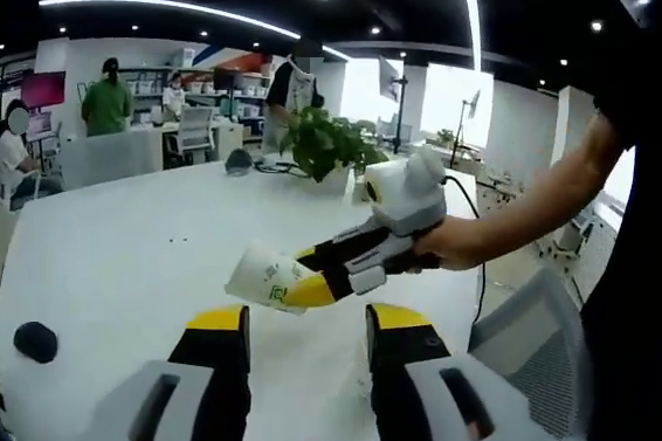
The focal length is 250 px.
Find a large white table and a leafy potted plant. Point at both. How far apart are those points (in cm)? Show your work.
Large white table: at (102, 248), depth ~ 42.1 cm
Leafy potted plant: at (328, 144), depth ~ 79.8 cm
Gap across the image ~ 61.7 cm
Depth gap = 79.8 - 42.1 = 37.7 cm
Total distance = sqrt(gap across the image**2 + depth gap**2) = sqrt(61.7**2 + 37.7**2) = 72.3 cm
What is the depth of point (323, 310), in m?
0.380
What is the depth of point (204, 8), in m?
2.858
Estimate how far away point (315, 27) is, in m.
4.466
